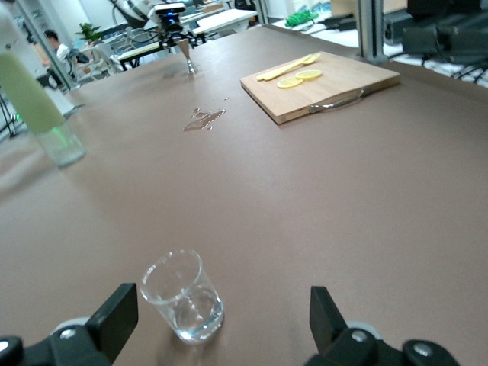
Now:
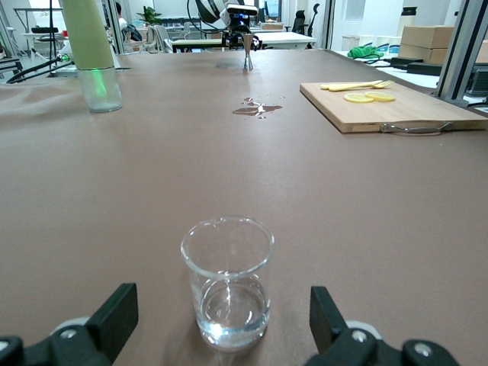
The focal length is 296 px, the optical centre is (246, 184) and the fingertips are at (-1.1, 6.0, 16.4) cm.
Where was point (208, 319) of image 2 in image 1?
[181, 327]
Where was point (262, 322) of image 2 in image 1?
[217, 313]
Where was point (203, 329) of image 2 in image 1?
[180, 334]
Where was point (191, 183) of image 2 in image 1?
[158, 215]
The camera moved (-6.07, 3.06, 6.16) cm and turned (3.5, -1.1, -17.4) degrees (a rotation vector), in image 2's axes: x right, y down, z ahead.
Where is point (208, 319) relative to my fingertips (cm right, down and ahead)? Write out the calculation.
Same point in image 1: (181, 327)
Lens distortion: small
Corrected for the turn = (181, 327) rotated by (-3.5, 1.1, 17.4) degrees = (142, 323)
Parallax in x = 142 - 208 = -66 px
Pixels from centre = 142 - 246 = -104 px
Depth = (focal length * move right - pixels from centre * move ahead) / parallax = (296 * (-6.07) - (-104) * 6.16) / (-66) = (-1796.72 - (-640.64)) / (-66) = -1156.08 / (-66) = 17.5 cm
Right of the camera = (x - centre x) * depth / focal length = (208 - 246) * 17.5 / 296 = -2.2 cm
Down from the camera = (y - centre y) * depth / focal length = (319 - 184) * 17.5 / 296 = 8.0 cm
From the fingertips = (right, down, depth) - fingertips = (-2.2, 8.0, 17.5) - (-1.1, 6.0, 16.4) = (-1.1, 2.0, 1.1) cm
If I closed now, would that point be between the fingertips? no
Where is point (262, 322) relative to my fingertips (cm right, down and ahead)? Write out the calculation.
Same point in image 1: (217, 313)
Lens distortion: small
Corrected for the turn = (217, 313) rotated by (-3.5, 1.1, 17.4) degrees = (181, 320)
Parallax in x = 181 - 262 = -81 px
Pixels from centre = 181 - 246 = -65 px
Depth = (focal length * move right - pixels from centre * move ahead) / parallax = (296 * (-6.07) - (-65) * 6.16) / (-81) = (-1796.72 - (-400.4)) / (-81) = -1396.32 / (-81) = 17.2 cm
Right of the camera = (x - centre x) * depth / focal length = (262 - 246) * 17.2 / 296 = 0.9 cm
Down from the camera = (y - centre y) * depth / focal length = (322 - 184) * 17.2 / 296 = 8.0 cm
From the fingertips = (right, down, depth) - fingertips = (0.9, 8.0, 17.2) - (-1.1, 6.0, 16.4) = (2.0, 2.0, 0.8) cm
If I closed now, would that point be between the fingertips? no
